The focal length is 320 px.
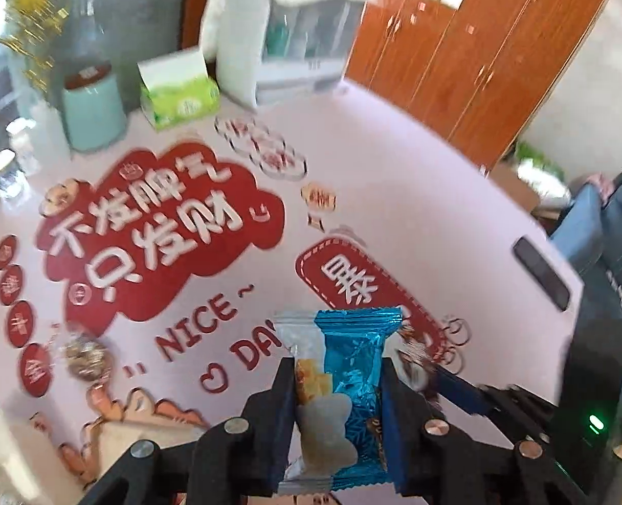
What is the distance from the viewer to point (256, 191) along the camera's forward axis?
439 millimetres

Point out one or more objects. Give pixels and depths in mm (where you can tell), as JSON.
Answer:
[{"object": "white tray", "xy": [1, 433]}, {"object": "blue snack packet", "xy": [349, 392], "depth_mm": 98}, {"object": "mint green canister", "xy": [93, 111], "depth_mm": 382}, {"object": "dark phone", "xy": [540, 272], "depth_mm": 465}, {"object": "small round wrapped snack", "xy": [85, 351], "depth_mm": 233}, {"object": "white storage cabinet", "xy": [292, 29], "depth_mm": 462}]

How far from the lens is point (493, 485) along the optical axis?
5.3cm

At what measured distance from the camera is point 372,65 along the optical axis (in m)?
1.924

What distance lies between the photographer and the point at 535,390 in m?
0.333

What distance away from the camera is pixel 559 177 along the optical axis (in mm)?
1449

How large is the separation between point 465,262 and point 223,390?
386 mm

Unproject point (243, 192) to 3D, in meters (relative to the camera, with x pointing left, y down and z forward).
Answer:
(0.095, -0.085, 0.432)

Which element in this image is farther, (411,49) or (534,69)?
(411,49)

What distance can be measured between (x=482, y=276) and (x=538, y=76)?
164.9cm

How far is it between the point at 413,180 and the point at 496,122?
5.038 ft

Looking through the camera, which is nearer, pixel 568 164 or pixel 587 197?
pixel 587 197

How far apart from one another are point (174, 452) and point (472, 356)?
382mm

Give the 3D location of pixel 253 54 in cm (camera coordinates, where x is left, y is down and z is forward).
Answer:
(10.3, -34.7, 46.2)

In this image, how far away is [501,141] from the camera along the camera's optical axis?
1592 mm

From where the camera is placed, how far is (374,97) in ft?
2.402

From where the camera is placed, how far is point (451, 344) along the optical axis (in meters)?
0.352

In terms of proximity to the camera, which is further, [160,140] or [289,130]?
[289,130]
